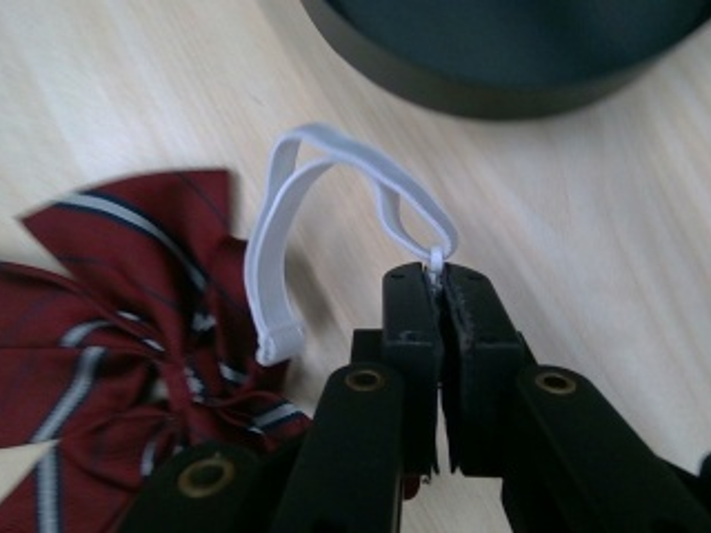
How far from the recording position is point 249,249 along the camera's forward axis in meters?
0.141

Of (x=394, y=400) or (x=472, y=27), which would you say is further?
(x=472, y=27)

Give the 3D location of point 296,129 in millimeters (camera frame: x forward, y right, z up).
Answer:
(155, -18, 44)

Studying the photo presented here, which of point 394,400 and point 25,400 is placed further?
point 25,400

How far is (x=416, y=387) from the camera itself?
7.7 cm

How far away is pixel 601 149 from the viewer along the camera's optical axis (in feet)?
0.514

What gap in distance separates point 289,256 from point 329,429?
106mm

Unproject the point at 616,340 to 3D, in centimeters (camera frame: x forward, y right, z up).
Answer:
(15.4, 8.6, -2.5)

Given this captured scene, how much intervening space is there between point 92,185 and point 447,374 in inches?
5.59

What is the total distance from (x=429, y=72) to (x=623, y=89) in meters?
0.073

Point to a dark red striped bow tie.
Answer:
(81, 309)

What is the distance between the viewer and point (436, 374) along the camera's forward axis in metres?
0.077

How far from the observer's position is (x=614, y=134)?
156mm

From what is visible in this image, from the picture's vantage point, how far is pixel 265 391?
0.154 m

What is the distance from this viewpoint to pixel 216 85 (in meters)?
0.167

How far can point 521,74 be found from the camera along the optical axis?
0.517ft

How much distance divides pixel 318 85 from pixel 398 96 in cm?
2.8
